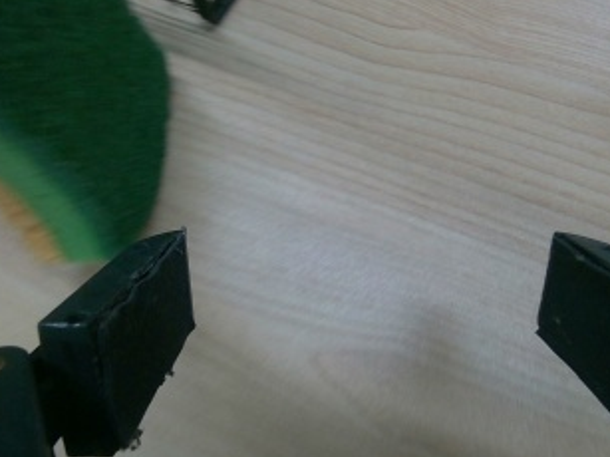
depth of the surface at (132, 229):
13.4 cm
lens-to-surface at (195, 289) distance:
14.1 cm
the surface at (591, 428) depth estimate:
12.5 cm
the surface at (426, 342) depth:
13.4 cm
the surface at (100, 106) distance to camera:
11.9 cm
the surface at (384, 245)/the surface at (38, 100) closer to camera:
the surface at (38, 100)
